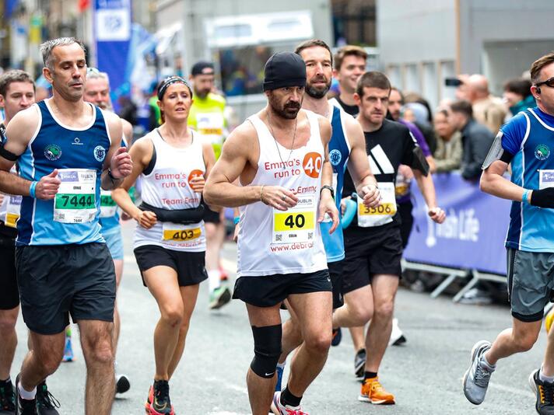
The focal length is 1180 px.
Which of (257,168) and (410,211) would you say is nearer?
(257,168)

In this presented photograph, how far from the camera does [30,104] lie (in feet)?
23.8

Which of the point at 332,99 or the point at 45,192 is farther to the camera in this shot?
the point at 332,99

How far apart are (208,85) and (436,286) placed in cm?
329

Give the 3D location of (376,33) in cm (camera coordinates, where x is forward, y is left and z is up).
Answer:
(3077, -260, 457)

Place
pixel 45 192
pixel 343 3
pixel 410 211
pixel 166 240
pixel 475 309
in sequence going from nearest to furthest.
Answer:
pixel 45 192, pixel 166 240, pixel 410 211, pixel 475 309, pixel 343 3

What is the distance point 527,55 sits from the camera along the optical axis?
18.5 meters

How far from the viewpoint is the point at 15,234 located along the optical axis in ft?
23.5

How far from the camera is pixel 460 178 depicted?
1193cm

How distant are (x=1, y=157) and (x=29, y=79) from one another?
1.58 metres

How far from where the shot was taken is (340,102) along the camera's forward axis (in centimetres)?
819

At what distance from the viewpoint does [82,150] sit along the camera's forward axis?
5.82 metres

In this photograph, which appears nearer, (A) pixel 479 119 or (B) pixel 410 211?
(B) pixel 410 211

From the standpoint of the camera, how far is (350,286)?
753 cm

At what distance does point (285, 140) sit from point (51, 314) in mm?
1441

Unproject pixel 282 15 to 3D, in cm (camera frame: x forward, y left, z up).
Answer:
(2527, -11, 414)

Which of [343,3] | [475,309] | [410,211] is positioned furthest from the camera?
[343,3]

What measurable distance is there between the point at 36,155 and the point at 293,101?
1300 mm

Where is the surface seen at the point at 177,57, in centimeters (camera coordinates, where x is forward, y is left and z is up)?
(2473, 210, 316)

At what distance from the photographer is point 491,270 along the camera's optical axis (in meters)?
11.4

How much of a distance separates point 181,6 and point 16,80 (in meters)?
18.9

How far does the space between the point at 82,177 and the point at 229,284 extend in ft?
23.1

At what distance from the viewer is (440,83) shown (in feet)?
63.1
